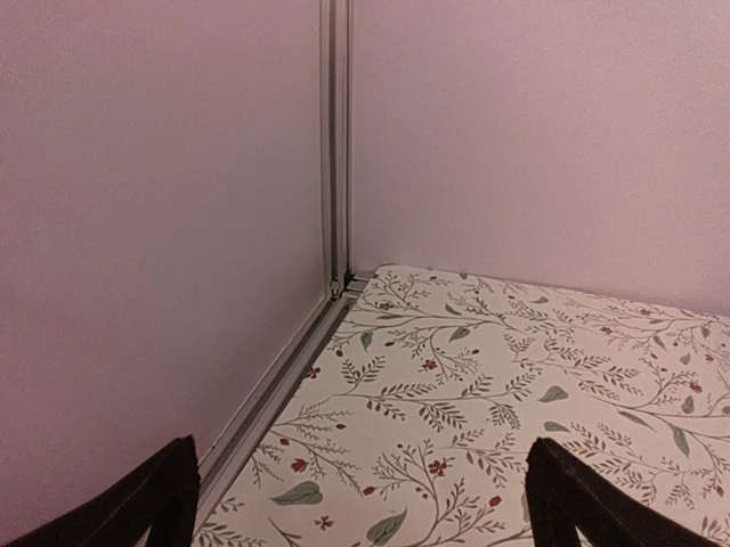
How much distance separates the camera from the point at [444, 480] (inches)? Answer in a sentence.
The point at [444, 480] sits about 9.3 inches away.
Which is nearer to us in this shot, the point at [391, 14] or the point at [426, 218]? Answer in a sentence.
The point at [391, 14] is closer to the camera.
What's the range from the camera to the point at [383, 347] (inches)? Tell me briefly.
14.7 inches, roughly.
which of the point at [123, 70] and the point at [281, 152] does the camera see from farther away
Answer in a sentence.
The point at [281, 152] is more distant.
Has the point at [653, 248] got more than 11 inches of space between it and the camera? Write 1 for yes and 0 for no.
1
Estimate how far the point at [383, 347] lies from the point at [391, 14] in the physical scene. Answer in inches. Tell me briefly.
Approximately 14.9 inches.
